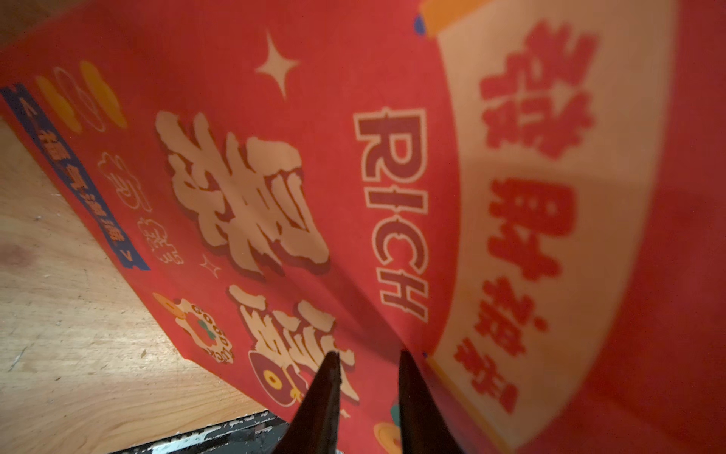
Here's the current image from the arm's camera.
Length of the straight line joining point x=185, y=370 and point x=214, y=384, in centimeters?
My estimate is 3.7 cm.

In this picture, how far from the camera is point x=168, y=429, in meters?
Roughly 0.216 m from the viewpoint.

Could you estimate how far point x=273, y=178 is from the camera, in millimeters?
Roughly 78 mm from the viewpoint.

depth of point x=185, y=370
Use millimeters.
221 mm, roughly.

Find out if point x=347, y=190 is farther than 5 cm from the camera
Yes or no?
yes

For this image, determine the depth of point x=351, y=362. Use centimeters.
The depth is 10.5 cm.

